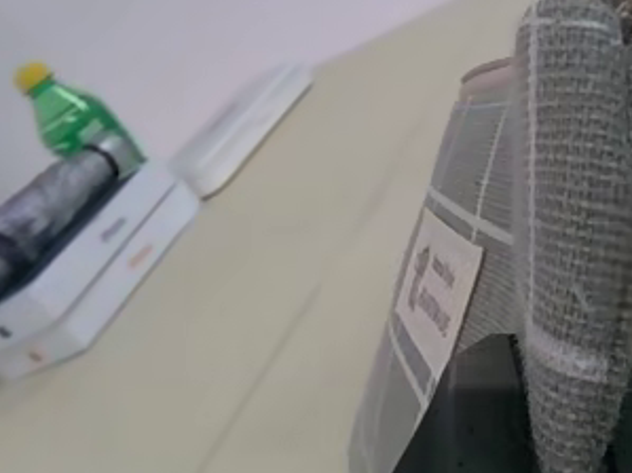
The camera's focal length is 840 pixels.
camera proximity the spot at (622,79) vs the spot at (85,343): spot at (622,79)
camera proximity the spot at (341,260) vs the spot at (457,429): spot at (457,429)
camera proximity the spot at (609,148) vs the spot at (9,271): spot at (609,148)
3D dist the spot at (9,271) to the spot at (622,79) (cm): 56
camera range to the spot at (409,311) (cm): 17
